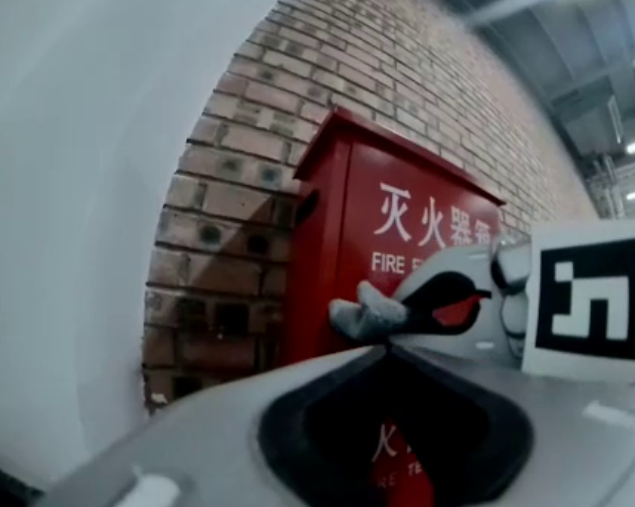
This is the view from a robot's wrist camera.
range to the brick wall near (234, 201): 37.2 cm.
point (578, 260) distance from viewpoint: 5.8 cm.
